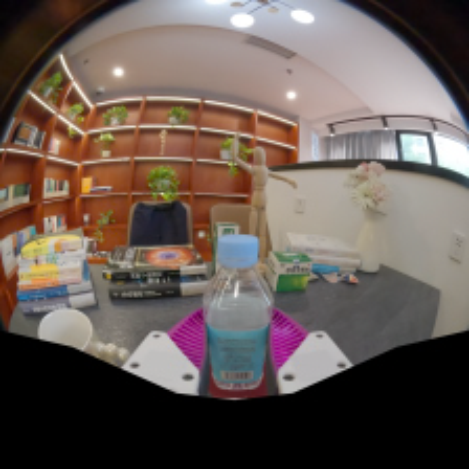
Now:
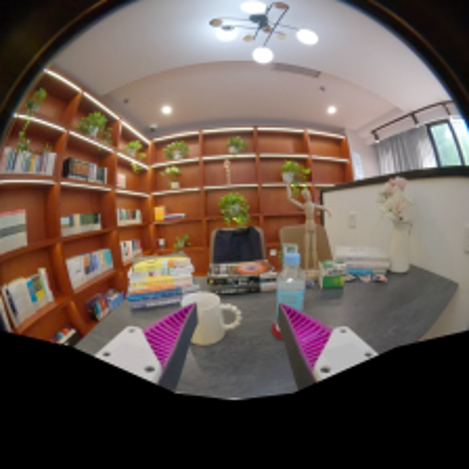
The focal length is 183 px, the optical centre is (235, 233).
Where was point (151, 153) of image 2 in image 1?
[91, 118]
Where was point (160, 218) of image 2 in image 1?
[86, 191]
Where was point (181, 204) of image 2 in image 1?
[109, 175]
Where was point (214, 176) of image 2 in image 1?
[148, 147]
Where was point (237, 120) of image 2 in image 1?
[186, 90]
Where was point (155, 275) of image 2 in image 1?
[41, 263]
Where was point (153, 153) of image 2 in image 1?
[93, 118]
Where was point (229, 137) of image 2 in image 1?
[172, 106]
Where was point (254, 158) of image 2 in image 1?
[194, 130]
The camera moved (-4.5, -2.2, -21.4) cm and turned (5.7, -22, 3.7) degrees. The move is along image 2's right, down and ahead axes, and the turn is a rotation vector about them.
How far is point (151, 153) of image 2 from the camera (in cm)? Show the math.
Same point in image 1: (91, 118)
Lens distortion: too large to triangulate
Depth ≈ 239.6 cm
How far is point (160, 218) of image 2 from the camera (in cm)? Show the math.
Same point in image 1: (86, 191)
Lens distortion: too large to triangulate
Depth ≈ 254.7 cm
